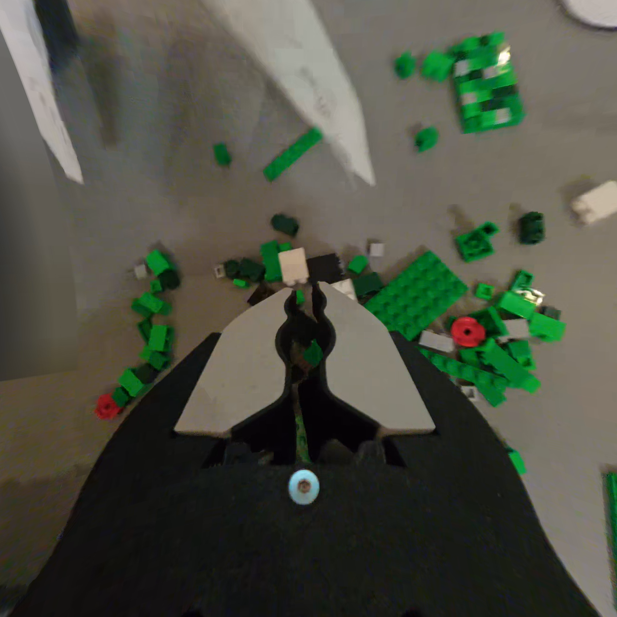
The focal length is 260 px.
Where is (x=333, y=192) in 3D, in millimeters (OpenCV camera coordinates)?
(16, -78, 174)

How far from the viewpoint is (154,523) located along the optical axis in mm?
45

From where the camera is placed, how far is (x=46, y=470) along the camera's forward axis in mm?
166

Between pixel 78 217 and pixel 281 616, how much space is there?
0.256 meters

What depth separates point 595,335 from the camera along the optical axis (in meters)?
0.142

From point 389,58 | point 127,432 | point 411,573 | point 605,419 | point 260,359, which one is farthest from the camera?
point 389,58

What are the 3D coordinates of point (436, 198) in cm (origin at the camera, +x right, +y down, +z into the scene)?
(8.2, -7.0, 16.5)

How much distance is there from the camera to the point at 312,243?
0.170 metres

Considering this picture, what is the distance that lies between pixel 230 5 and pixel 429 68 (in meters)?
0.156

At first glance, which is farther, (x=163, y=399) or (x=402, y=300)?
(x=402, y=300)

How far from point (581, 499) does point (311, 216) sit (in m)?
0.213

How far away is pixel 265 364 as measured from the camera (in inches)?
3.22

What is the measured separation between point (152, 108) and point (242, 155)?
8.8 centimetres

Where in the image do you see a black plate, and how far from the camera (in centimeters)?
(325, 267), 15.8 centimeters

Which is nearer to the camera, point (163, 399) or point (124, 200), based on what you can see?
point (163, 399)

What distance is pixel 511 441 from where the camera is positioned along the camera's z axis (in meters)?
0.139

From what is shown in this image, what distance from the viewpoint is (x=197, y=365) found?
0.081m

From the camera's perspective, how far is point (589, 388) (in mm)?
139
